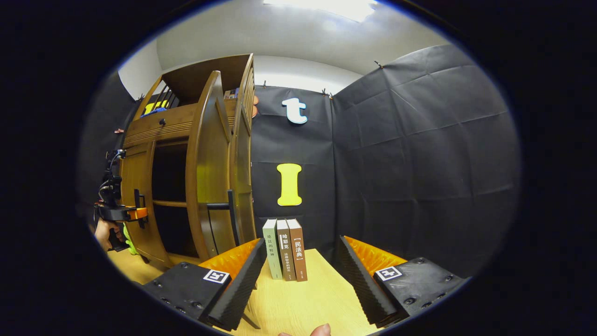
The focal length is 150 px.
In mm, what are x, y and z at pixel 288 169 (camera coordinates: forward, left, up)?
(1063, 79, 20)

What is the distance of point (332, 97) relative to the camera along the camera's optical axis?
1.260 m

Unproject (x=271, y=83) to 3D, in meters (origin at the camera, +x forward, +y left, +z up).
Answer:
(1.241, 0.285, 1.008)

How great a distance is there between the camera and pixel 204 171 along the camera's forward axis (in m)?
0.146

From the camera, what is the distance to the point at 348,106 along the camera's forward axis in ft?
3.437

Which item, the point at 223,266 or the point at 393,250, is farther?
the point at 393,250

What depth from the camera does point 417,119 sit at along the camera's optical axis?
54.1cm

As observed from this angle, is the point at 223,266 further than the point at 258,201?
No

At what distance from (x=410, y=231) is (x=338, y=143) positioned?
86.7 centimetres

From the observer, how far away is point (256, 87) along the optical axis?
3.751ft

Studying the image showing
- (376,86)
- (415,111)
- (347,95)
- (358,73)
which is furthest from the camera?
(358,73)

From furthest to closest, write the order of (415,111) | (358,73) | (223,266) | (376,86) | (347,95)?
1. (358,73)
2. (347,95)
3. (376,86)
4. (415,111)
5. (223,266)

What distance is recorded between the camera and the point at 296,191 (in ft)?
3.452

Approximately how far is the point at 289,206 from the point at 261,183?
0.887 ft

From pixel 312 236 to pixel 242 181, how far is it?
0.778 m

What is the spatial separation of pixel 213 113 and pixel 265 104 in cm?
110.8

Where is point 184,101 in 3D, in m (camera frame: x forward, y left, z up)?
(0.730, 0.840, 0.581)

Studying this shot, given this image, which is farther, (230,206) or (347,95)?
(347,95)

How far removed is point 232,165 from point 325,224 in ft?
2.973

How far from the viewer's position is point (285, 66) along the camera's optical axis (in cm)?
162.8

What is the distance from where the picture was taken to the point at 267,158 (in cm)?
104.2

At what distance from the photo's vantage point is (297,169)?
1078 mm

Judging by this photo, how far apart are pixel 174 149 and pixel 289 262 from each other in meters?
0.644
